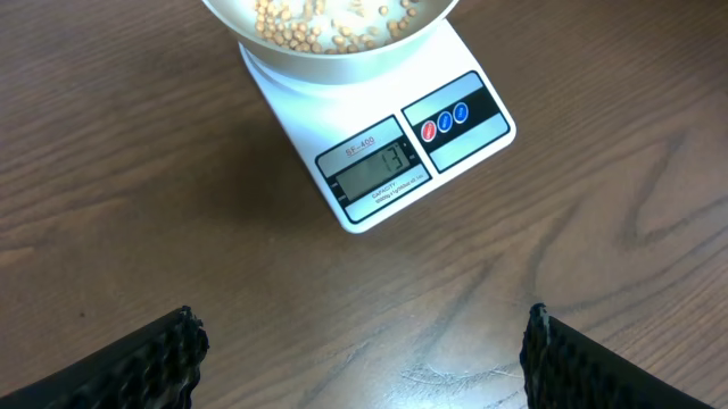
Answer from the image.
Input: The scale at column 390, row 132 — depth? I need it in inches.
Output: ~10.5 inches
Input: Move the jaws to point at the scale at column 390, row 132: how far each way? I need it in inches.
Output: right by 0.7 inches / up by 0.1 inches
